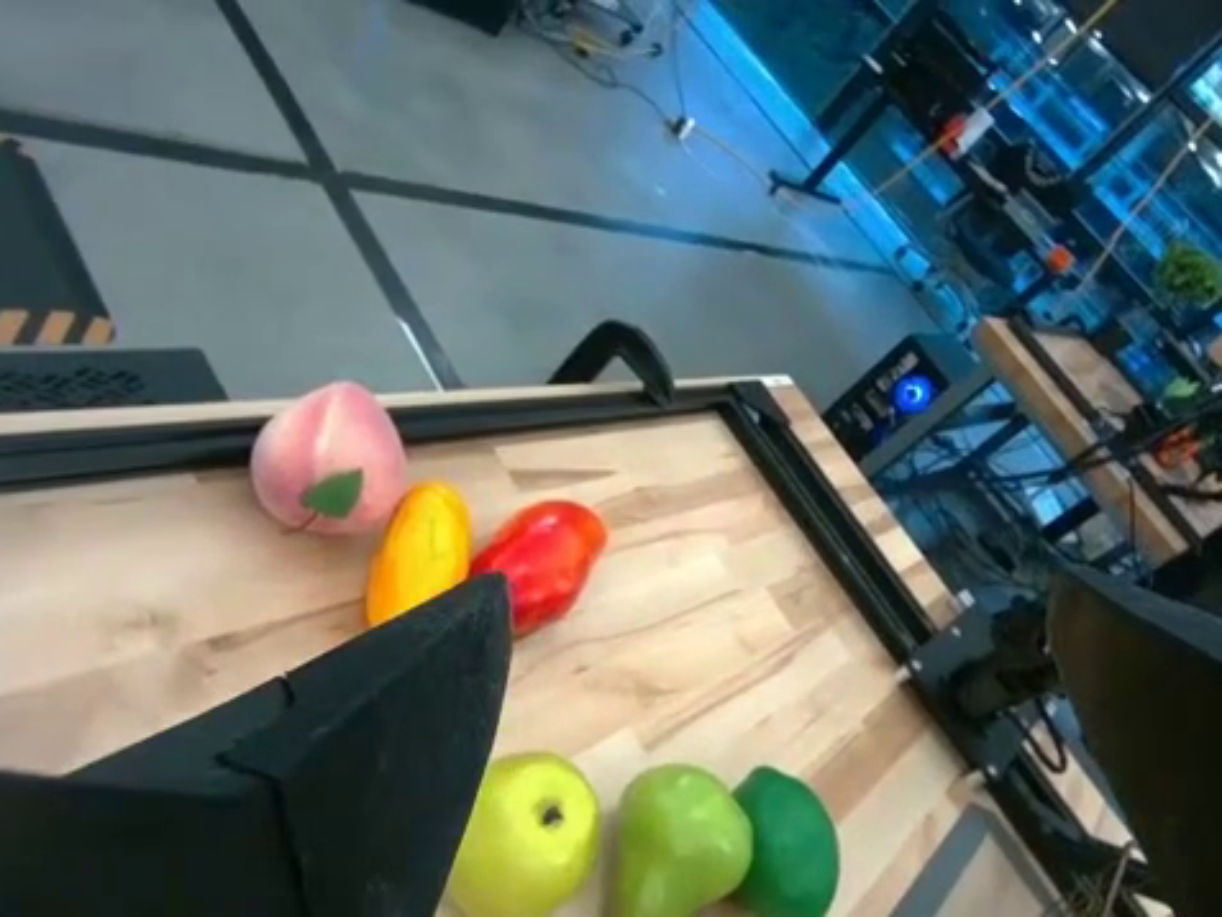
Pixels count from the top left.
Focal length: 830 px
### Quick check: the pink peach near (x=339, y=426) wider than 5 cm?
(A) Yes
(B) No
(A) Yes

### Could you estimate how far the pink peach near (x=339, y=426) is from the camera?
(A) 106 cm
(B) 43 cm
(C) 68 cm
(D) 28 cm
(B) 43 cm

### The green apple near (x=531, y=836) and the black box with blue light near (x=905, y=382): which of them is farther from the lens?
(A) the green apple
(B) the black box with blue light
(B) the black box with blue light

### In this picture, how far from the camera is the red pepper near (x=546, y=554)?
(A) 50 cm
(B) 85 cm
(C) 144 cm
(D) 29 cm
(A) 50 cm

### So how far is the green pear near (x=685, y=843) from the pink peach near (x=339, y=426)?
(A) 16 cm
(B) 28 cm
(B) 28 cm

